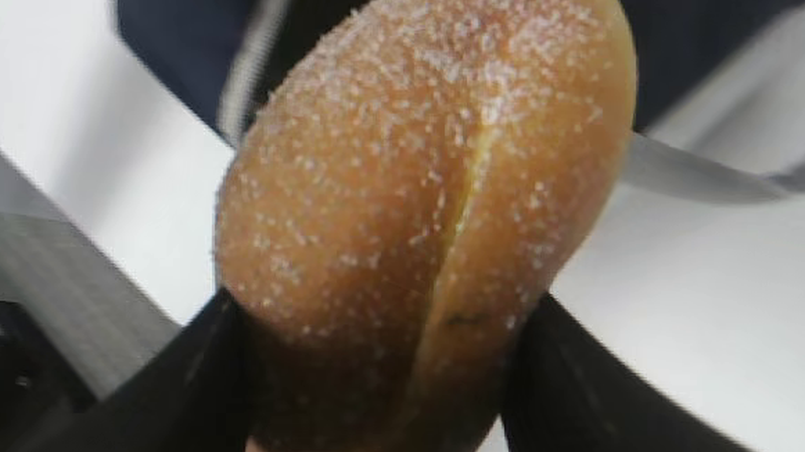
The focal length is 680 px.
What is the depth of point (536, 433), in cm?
9.8
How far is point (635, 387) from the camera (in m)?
0.084
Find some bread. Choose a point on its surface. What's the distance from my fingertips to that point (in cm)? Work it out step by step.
Where the fingertips would meet: at (377, 330), depth ≈ 12.1 cm
Bread: at (423, 200), depth ≈ 9.6 cm
Forward = object depth − fingertip depth = 9.6 − 12.1 = -2.5 cm
Right of the fingertips ≈ 0.7 cm
Down from the fingertips ≈ -2.4 cm
Straight-line distance = √(forward² + right² + down²) = √((-2.5)² + 0.7² + (-2.4)²) = 3.5 cm
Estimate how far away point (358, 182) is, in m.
0.097
